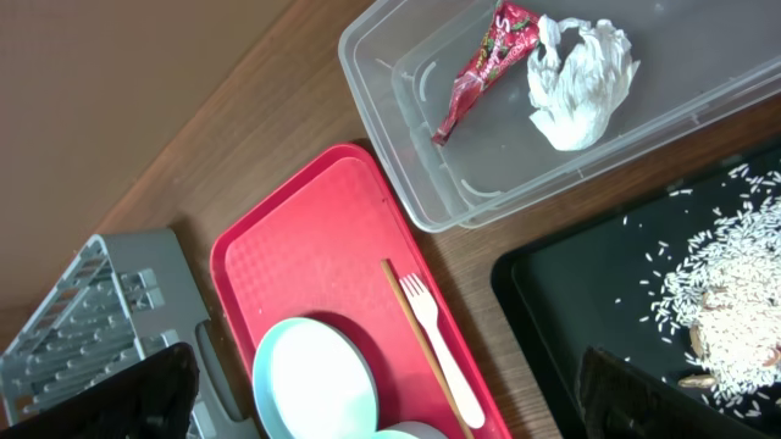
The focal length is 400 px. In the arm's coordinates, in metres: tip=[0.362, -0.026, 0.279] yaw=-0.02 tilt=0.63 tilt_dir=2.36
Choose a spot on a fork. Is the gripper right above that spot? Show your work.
Fork: at (416, 292)
Where the gripper would land: (541, 257)
Gap right in the picture ≈ -0.119 m
Gap up in the picture ≈ -0.041 m
Picture right, in the arm's axes = (cos(yaw), sin(yaw)) = (cos(-0.02), sin(-0.02)) = (1.000, -0.020)
Picture up, in the arm's axes = (-sin(yaw), cos(yaw)) = (0.020, 1.000)
Move = gap right × picture right + gap up × picture up = -0.119 × (1.000, -0.020) + (-0.041) × (0.020, 1.000) = (-0.120, -0.039) m
Target = tip + move = (0.362, -0.026) + (-0.120, -0.039) = (0.242, -0.065) m
Distance to move = √((-0.120)² + (-0.039)²) = 0.126 m
Lined up (within 0.02 m)? 0.126 ≥ 0.02, so no
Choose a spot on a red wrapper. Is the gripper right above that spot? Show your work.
Red wrapper: at (510, 38)
Where the gripper would land: (541, 257)
Gap right in the picture ≈ -0.023 m
Gap up in the picture ≈ 0.191 m
Picture right, in the arm's axes = (cos(yaw), sin(yaw)) = (cos(-0.02), sin(-0.02)) = (1.000, -0.020)
Picture up, in the arm's axes = (-sin(yaw), cos(yaw)) = (0.020, 1.000)
Move = gap right × picture right + gap up × picture up = -0.023 × (1.000, -0.020) + 0.191 × (0.020, 1.000) = (-0.019, 0.191) m
Target = tip + move = (0.362, -0.026) + (-0.019, 0.191) = (0.343, 0.165) m
Distance to move = √((-0.019)² + 0.191²) = 0.192 m
Lined up (within 0.02 m)? 0.192 ≥ 0.02, so no
